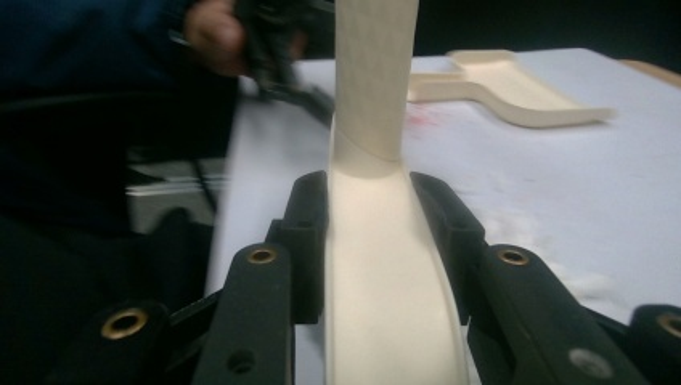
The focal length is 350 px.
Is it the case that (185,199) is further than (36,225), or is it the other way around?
(185,199)

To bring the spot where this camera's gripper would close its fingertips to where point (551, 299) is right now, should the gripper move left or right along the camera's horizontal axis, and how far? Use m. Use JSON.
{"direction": "right", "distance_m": 0.027}

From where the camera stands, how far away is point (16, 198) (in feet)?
0.833

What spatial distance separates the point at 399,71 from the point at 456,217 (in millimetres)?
41

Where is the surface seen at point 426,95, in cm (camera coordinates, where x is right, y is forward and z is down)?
(8.9, 35.9, -10.0)

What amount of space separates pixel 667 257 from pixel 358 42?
0.749 ft

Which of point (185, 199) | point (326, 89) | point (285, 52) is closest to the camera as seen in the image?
point (285, 52)

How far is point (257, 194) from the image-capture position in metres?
0.246

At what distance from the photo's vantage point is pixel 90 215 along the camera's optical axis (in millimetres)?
296

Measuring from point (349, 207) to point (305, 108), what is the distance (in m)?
0.188

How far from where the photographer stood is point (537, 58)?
47.9cm

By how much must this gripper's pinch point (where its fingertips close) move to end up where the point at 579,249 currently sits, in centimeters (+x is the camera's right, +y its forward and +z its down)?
(13.2, 9.2, 2.7)

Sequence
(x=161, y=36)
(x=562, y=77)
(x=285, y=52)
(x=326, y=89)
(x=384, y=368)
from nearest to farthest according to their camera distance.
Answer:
(x=384, y=368) → (x=285, y=52) → (x=161, y=36) → (x=326, y=89) → (x=562, y=77)

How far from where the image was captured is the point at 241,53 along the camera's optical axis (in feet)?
0.884

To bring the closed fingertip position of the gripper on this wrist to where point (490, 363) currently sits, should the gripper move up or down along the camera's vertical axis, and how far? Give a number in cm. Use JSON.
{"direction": "down", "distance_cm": 2.6}

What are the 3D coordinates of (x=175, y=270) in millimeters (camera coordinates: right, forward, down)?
(-114, 242, 55)

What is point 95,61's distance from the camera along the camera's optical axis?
31.0 centimetres

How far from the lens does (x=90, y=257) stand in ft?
0.847

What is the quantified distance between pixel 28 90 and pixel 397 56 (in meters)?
0.362

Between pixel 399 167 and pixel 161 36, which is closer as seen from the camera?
pixel 399 167

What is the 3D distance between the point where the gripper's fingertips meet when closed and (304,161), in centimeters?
17.3

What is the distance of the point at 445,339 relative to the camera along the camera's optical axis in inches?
2.60

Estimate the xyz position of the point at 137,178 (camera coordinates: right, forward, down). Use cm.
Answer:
(-78.7, 135.1, -5.2)

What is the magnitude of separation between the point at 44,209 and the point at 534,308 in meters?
0.335

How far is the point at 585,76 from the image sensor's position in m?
0.426

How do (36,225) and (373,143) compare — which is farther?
(36,225)

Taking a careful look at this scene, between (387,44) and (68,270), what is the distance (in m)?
0.255
